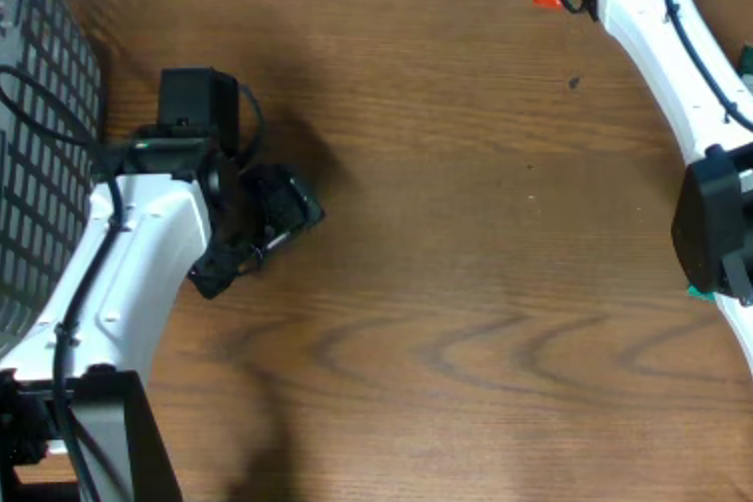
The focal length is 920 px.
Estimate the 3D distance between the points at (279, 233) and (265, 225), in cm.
1.4
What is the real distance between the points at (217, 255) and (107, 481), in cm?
36.5
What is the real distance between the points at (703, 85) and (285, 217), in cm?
36.4
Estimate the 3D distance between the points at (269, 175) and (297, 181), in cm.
2.8
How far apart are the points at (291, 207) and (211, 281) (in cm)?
9.1
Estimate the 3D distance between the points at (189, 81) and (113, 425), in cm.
32.5
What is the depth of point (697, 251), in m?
0.674
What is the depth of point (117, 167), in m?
0.594
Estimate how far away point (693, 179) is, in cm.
62.7
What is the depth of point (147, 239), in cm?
53.3
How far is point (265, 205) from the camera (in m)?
0.784
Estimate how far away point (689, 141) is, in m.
0.664
